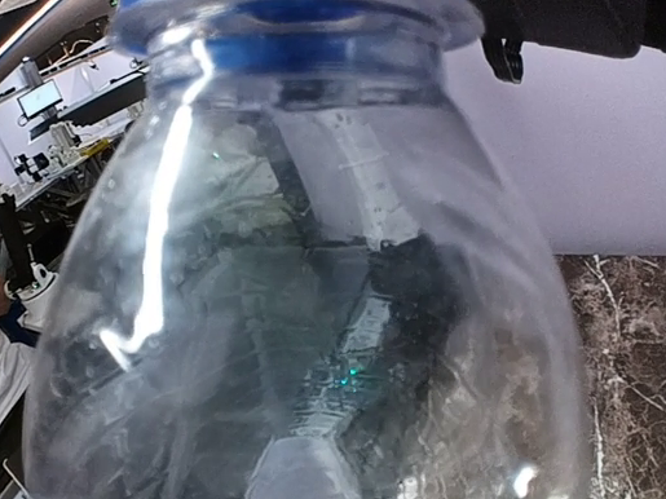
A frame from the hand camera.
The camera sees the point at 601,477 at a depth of 32 cm.
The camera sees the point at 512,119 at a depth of 56 cm.
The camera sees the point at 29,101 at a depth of 247 cm.
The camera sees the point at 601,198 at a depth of 56 cm.
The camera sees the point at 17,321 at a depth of 82 cm.
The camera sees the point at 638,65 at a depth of 44 cm.
